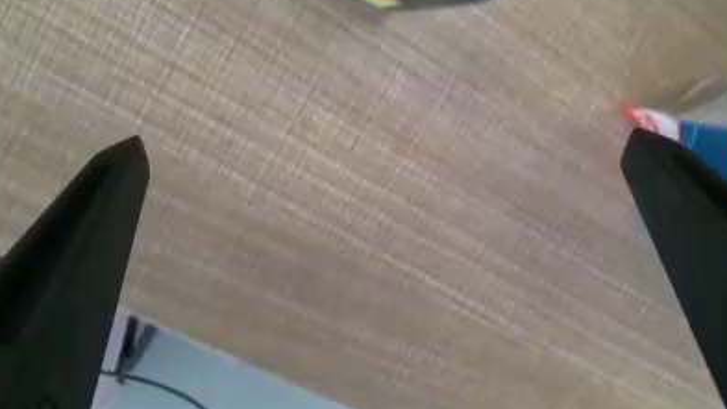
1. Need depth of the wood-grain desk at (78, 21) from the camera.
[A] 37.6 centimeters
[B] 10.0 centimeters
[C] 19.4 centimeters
[C]
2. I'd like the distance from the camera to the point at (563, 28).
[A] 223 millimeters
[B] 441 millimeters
[A]
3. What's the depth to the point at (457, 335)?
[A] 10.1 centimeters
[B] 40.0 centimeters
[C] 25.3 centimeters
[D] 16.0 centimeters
[C]
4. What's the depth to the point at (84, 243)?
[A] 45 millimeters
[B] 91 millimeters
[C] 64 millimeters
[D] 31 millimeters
[B]
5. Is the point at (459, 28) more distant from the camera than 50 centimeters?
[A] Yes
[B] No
[B]
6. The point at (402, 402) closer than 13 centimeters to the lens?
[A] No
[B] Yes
[A]
